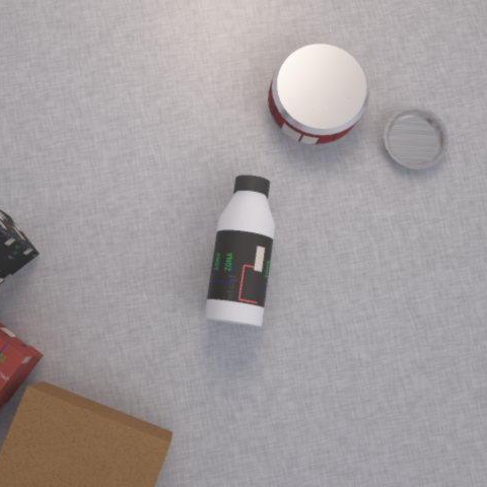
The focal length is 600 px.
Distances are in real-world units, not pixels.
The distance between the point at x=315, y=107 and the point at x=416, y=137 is 105mm.
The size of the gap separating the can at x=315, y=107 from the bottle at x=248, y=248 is 52mm.
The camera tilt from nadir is 10 degrees.
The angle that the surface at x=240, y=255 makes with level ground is 6 degrees.
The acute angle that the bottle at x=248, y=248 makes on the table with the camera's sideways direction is 82 degrees.
